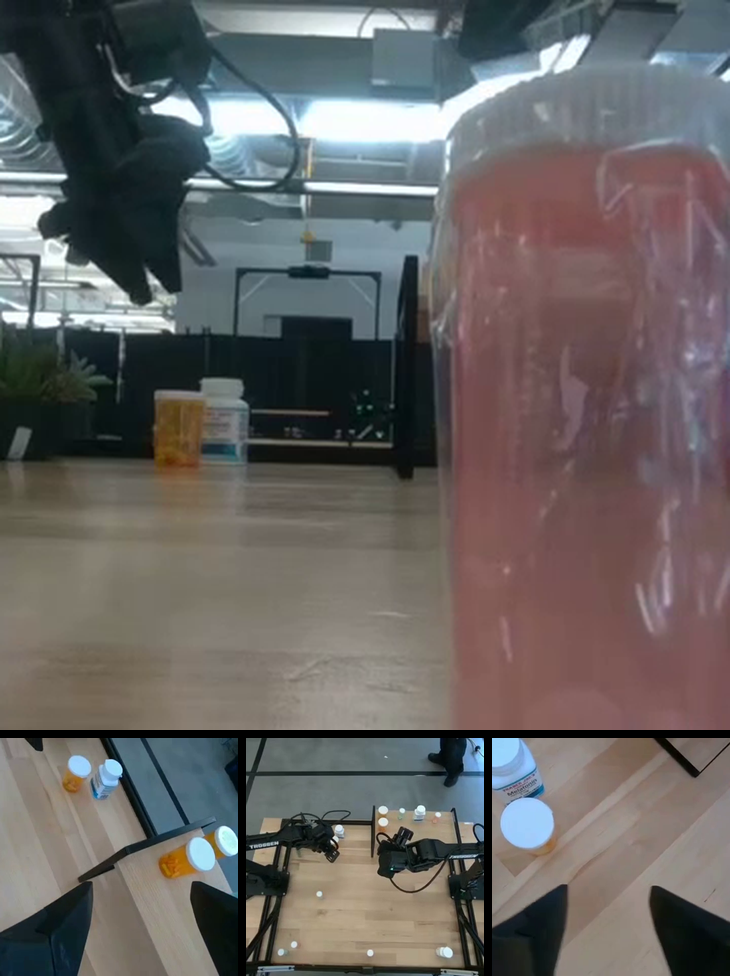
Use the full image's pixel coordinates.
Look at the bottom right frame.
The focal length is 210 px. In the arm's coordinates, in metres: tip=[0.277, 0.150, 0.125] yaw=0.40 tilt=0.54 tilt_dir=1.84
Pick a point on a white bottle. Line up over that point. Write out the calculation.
White bottle: at (506, 766)
Going straight down, the gripper lands at: (590, 898)
Error right in the image ≈ -0.075 m
Error up in the image ≈ 0.105 m
Image right, in the arm's axes = (cos(yaw), sin(yaw)) = (cos(0.40), sin(0.40)) = (0.921, 0.389)
Image up, in the arm's axes = (-sin(yaw), cos(yaw)) = (-0.389, 0.921)
Move = error right × image right + error up × image up = -0.075 × (0.921, 0.389) + 0.105 × (-0.389, 0.921) = (-0.110, 0.068) m
Goal = tip + move = (0.277, 0.150) + (-0.110, 0.068) = (0.167, 0.218) m
Distance to move = √((-0.110)² + 0.068²) = 0.129 m
Lined up already (within 0.02 m)? 0.129 ≥ 0.02, so no
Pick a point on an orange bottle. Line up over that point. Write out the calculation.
Orange bottle: at (528, 826)
Going straight down, the gripper lands at: (590, 898)
Error right in the image ≈ -0.058 m
Error up in the image ≈ 0.059 m
Image right, in the arm's axes = (cos(yaw), sin(yaw)) = (cos(0.40), sin(0.40)) = (0.921, 0.389)
Image up, in the arm's axes = (-sin(yaw), cos(yaw)) = (-0.389, 0.921)
Move = error right × image right + error up × image up = -0.058 × (0.921, 0.389) + 0.059 × (-0.389, 0.921) = (-0.076, 0.032) m
Goal = tip + move = (0.277, 0.150) + (-0.076, 0.032) = (0.201, 0.182) m
Distance to move = √((-0.076)² + 0.032²) = 0.082 m
Lined up already (within 0.02 m)? 0.082 ≥ 0.02, so no
